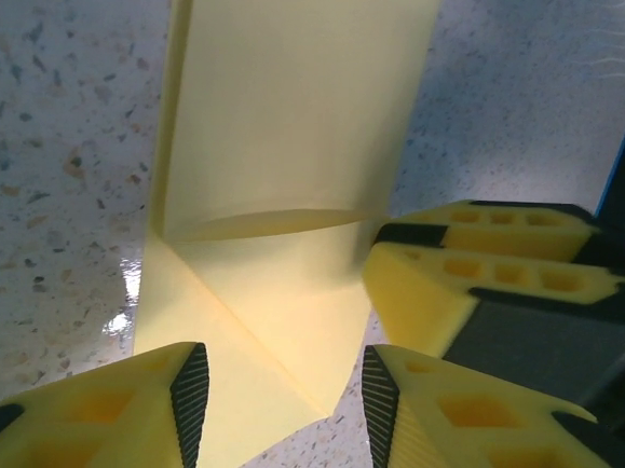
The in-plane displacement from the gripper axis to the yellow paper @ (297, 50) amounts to 3 millimetres to the right and 60 millimetres up.
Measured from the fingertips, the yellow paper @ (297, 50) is 78 millimetres away.
